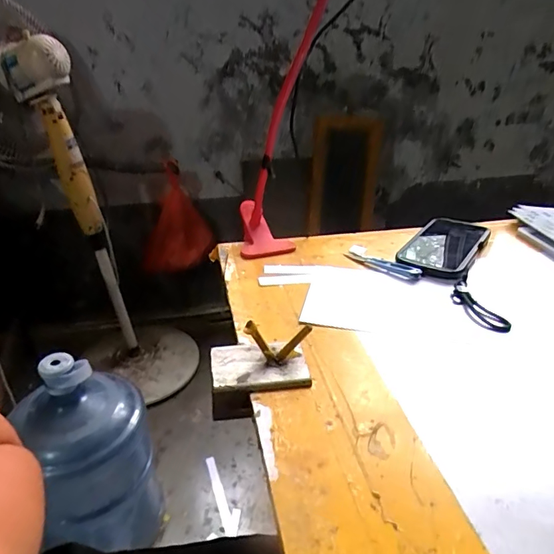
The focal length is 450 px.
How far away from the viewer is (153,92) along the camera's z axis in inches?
53.23

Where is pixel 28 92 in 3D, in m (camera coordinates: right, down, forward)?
(-0.582, -0.433, 1.046)

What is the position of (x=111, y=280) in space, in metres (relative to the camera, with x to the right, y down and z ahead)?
(-0.481, 0.011, 1.301)

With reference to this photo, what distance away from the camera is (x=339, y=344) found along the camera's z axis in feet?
1.375

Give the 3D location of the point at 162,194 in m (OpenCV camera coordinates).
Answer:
(-0.384, -0.277, 1.497)

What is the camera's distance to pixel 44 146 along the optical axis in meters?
1.123

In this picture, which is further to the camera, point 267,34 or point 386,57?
point 386,57

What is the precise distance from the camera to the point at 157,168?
4.724ft

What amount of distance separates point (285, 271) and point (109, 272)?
0.893 m

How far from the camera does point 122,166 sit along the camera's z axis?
1.406 meters

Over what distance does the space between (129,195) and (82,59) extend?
0.411 m

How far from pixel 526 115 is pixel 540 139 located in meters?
0.104

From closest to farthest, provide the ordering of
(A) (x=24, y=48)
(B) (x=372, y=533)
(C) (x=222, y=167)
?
(B) (x=372, y=533) < (A) (x=24, y=48) < (C) (x=222, y=167)

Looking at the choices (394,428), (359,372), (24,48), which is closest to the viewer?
(394,428)

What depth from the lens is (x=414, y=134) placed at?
69.60 inches

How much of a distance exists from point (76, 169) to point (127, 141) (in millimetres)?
328

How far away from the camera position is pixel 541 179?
1.798m

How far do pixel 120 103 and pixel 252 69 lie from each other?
17.04 inches

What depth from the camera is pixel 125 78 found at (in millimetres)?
1337

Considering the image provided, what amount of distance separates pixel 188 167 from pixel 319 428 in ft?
4.228

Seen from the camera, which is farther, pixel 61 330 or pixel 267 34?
pixel 61 330

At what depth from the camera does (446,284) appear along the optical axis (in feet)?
1.664
